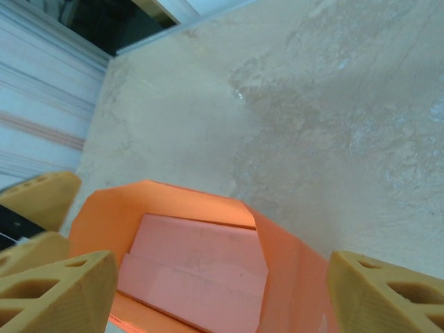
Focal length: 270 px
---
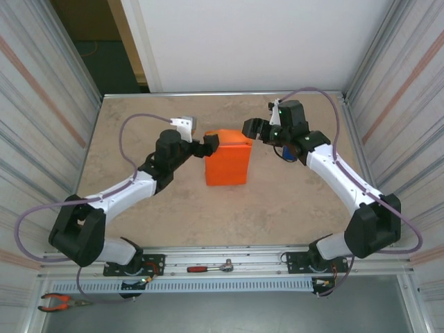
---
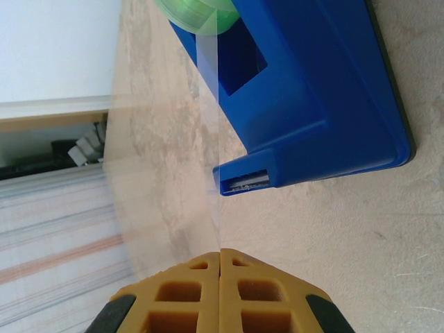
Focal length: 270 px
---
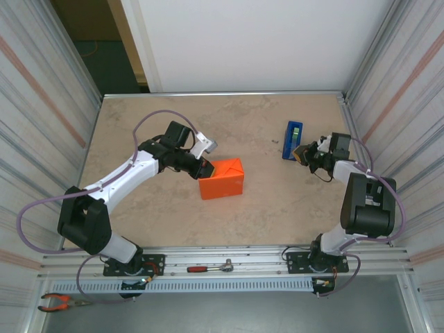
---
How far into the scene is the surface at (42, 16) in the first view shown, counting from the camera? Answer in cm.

Approx. 65.1 centimetres

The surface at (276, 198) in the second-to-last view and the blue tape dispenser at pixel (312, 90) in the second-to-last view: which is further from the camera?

The surface at (276, 198) in the second-to-last view

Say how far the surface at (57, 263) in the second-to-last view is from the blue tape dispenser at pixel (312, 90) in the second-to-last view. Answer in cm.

Approx. 92.5 centimetres

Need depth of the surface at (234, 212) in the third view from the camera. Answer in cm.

Approx. 24.5 centimetres

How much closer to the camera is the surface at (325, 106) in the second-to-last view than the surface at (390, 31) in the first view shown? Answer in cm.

21.8 centimetres

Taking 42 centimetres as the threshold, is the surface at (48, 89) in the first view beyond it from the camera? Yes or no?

Yes

